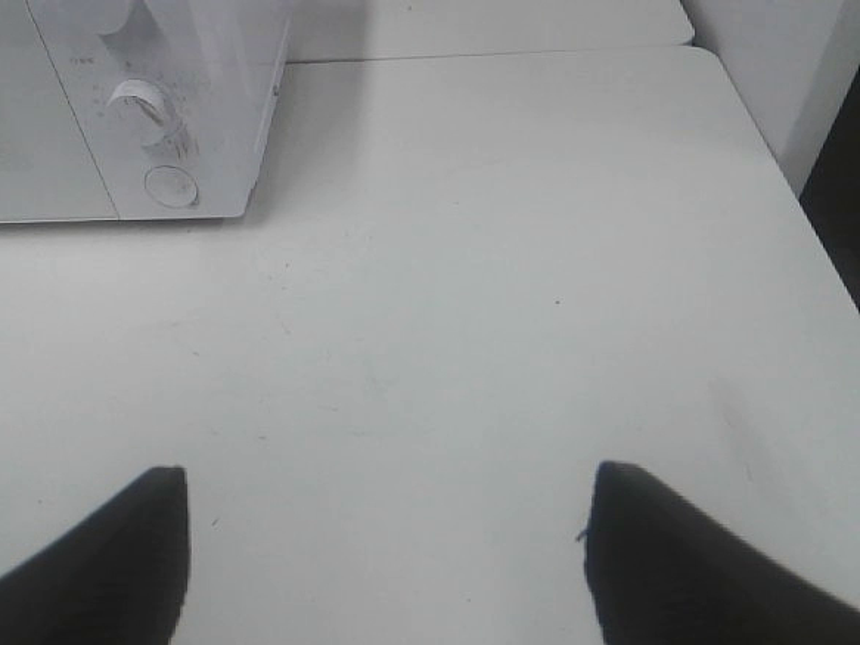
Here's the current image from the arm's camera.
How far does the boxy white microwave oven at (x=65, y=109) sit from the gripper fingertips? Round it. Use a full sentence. From the end effector fingertips to the boxy white microwave oven at (x=65, y=109) it is 44 centimeters.
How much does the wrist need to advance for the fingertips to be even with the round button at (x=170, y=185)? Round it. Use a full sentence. Ignoring sideways offset, the round button at (x=170, y=185) is ahead of the fingertips along the tool axis by 42 centimeters.
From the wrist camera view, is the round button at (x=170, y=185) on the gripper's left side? yes
